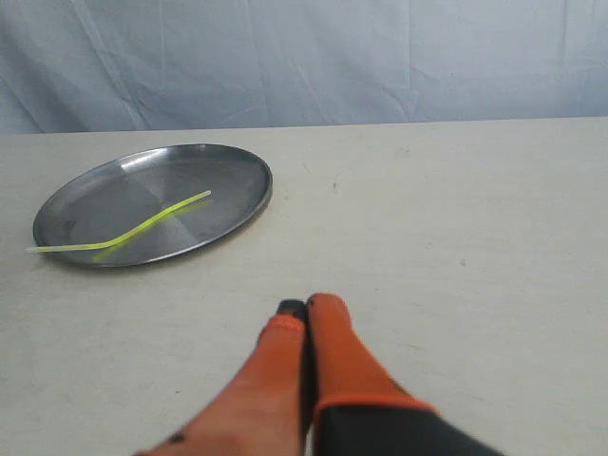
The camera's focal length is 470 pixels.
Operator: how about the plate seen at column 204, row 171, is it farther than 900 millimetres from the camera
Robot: No.
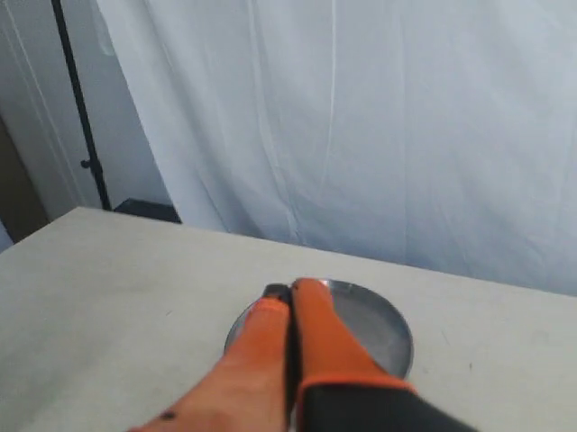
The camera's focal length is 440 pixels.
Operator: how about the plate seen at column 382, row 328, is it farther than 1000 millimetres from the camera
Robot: No.
